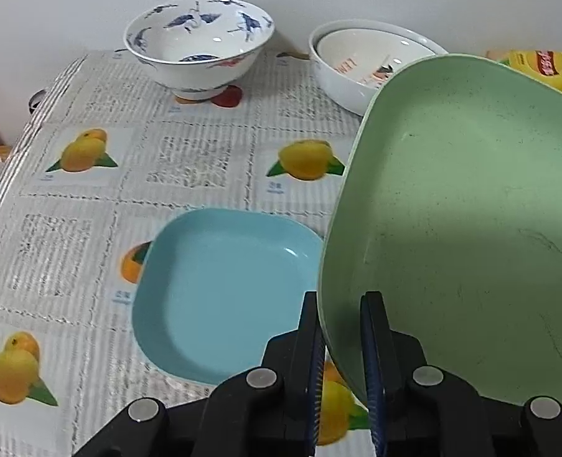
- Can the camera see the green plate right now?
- Yes
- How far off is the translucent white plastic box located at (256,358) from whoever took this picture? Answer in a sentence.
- This image doesn't seem to have a translucent white plastic box in it.
